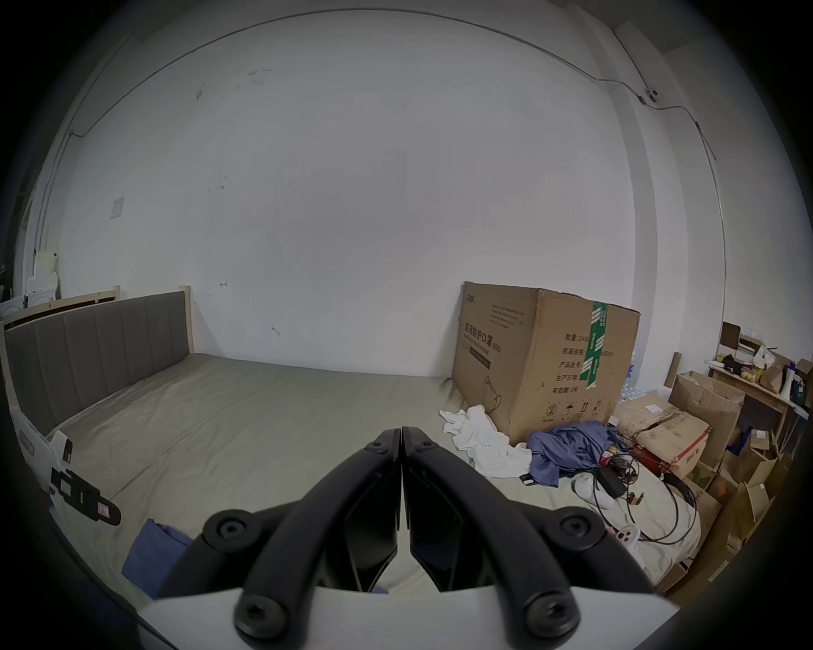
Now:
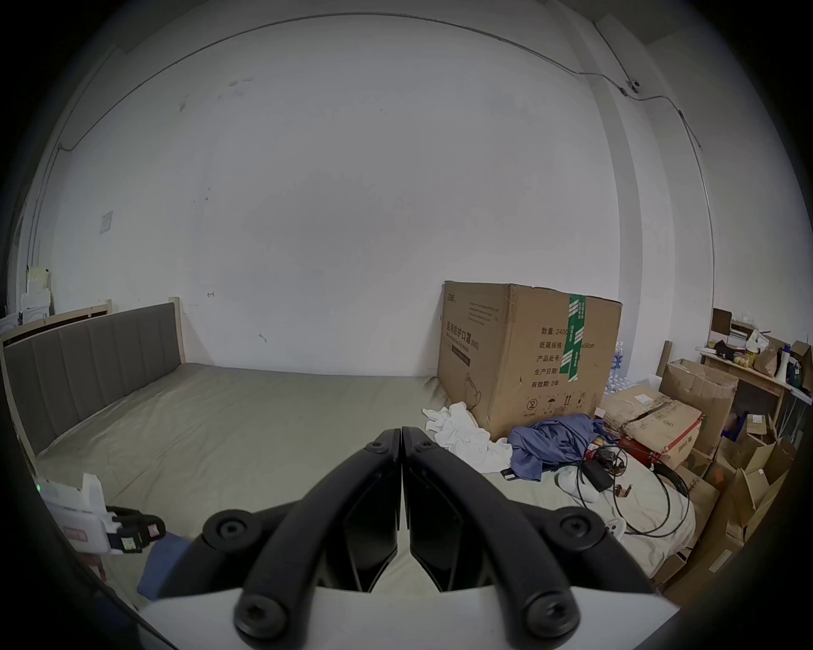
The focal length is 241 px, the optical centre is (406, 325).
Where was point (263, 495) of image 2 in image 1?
[277, 497]
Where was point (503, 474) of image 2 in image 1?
[522, 479]
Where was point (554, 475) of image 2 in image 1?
[571, 481]
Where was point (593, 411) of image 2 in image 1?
[607, 419]
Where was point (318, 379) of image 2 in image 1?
[331, 375]
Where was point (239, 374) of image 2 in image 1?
[249, 367]
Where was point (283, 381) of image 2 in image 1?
[295, 377]
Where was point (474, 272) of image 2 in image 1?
[494, 274]
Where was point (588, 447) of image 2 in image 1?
[603, 455]
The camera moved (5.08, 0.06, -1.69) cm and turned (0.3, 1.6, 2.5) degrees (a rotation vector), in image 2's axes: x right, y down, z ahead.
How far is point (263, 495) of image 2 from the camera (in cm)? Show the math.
Match in image 1: (277, 497)
Lens distortion: too large to triangulate
Depth ≈ 38.8 cm
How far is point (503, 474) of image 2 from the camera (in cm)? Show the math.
Match in image 1: (522, 479)
Lens distortion: too large to triangulate
Depth ≈ 52.6 cm
